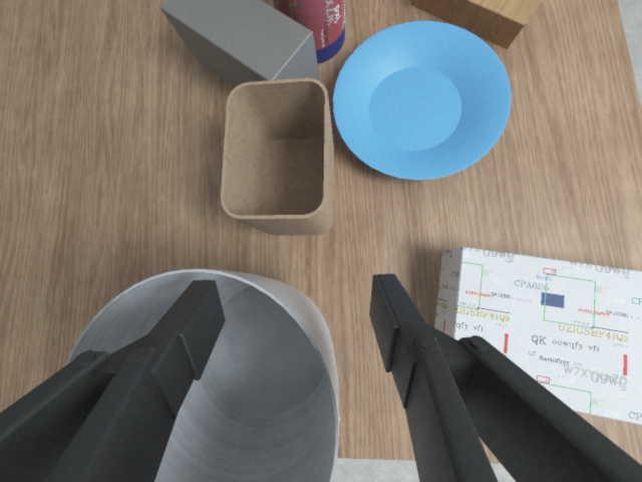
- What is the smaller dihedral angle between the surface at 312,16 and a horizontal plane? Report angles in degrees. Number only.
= 90
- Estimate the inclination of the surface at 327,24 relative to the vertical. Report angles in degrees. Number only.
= 0
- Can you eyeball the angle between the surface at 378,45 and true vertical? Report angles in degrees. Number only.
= 66
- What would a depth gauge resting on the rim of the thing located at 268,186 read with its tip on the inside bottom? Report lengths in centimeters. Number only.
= 6.9
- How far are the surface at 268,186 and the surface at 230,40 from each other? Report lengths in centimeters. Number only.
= 11.3
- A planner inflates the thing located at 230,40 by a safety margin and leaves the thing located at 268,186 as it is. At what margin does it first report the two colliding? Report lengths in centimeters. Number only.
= 1.2
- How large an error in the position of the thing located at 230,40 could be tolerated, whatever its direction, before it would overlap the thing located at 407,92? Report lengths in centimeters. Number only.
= 1.9
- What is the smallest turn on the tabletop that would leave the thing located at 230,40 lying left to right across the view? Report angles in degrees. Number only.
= 38
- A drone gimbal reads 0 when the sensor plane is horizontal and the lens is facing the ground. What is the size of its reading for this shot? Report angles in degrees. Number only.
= 9
